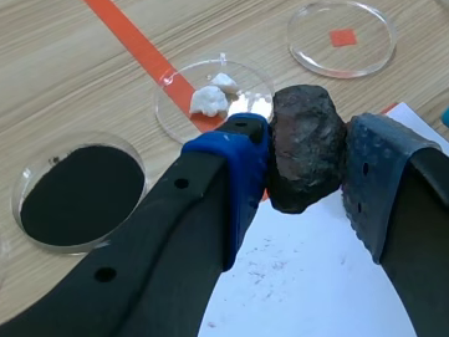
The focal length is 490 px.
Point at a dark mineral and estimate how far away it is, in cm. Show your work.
Position in the image: (306, 128)
Edge pixels: (303, 209), (311, 86)
Size in pixels = √((311 - 303)² + (209 - 86)²) = 123 px
Physical size ≈ 3.8 cm
Depth = focal length × physical size / size in pixels = 490 × 3.8 / 123 = 15.1 cm
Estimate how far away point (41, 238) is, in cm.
30.3
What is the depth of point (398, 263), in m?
0.12
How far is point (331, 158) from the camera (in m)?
0.14
